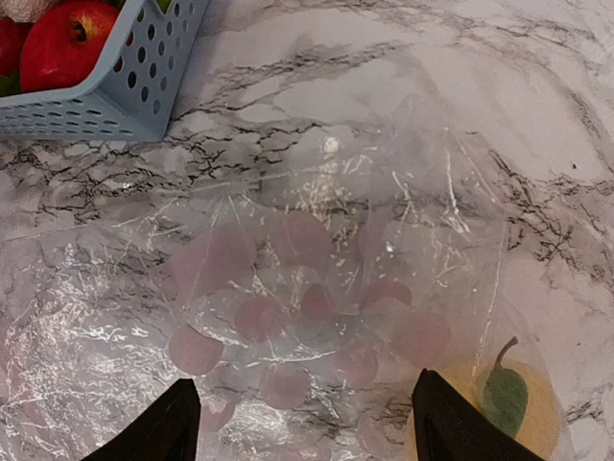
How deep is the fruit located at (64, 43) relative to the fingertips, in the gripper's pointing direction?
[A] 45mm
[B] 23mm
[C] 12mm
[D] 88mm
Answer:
[D]
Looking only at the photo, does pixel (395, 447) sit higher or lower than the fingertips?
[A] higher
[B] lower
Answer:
[B]
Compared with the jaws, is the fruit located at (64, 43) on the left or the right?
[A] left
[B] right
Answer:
[A]
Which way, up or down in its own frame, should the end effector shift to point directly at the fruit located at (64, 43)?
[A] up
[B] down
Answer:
[A]
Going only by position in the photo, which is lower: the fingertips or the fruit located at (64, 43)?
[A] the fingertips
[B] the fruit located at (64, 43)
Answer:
[A]
